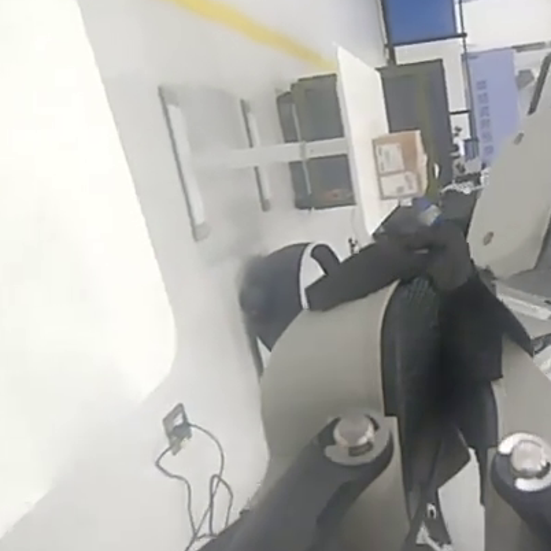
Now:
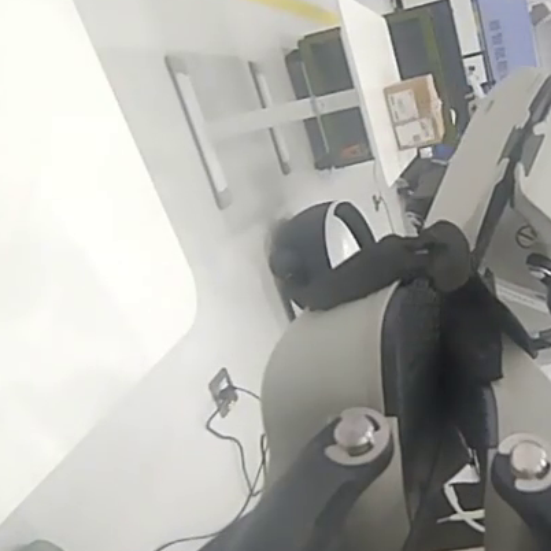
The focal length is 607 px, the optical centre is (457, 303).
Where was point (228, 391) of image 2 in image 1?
[182, 427]
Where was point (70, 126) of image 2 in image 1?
[75, 170]
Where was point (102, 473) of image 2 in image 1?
[40, 507]
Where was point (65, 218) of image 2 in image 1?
[58, 261]
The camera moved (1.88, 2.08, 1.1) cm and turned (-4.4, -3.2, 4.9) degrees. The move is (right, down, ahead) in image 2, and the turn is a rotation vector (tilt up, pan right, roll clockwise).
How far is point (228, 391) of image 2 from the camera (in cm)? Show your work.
In image 1: (182, 427)
Lens distortion: small
Corrected for the turn = (182, 427) rotated by (4.4, 3.2, -4.9) degrees = (234, 398)
Parallax in y = 398 - 391 = 7 px, too small to triangulate
Depth by eye ≈ 187.5 cm
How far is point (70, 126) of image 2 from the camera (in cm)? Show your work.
In image 1: (75, 170)
Lens distortion: small
Corrected for the turn = (75, 170) rotated by (4.4, 3.2, -4.9) degrees = (103, 157)
Parallax in x = 103 - 70 = 33 px
Pixels from centre = 103 - 457 = -354 px
Depth = (focal length * move right - pixels from centre * move ahead) / parallax = (607 * 1.88 - (-354) * 1.1) / 33 = (1141.16 - (-389.4)) / 33 = 1530.56 / 33 = 46.4 cm
